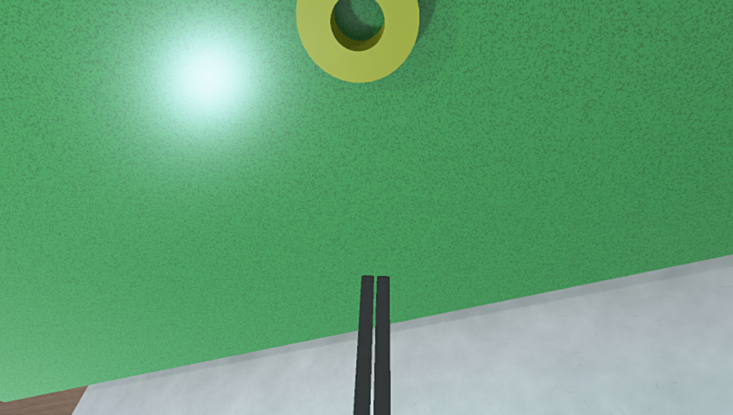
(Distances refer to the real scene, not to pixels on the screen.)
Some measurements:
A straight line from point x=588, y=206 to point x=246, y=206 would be 31.5 cm long.
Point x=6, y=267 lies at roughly 43.5 cm from the camera.
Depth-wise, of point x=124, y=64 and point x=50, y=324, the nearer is point x=124, y=64.
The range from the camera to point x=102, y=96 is 27.2 cm.
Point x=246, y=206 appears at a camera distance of 34.5 cm.
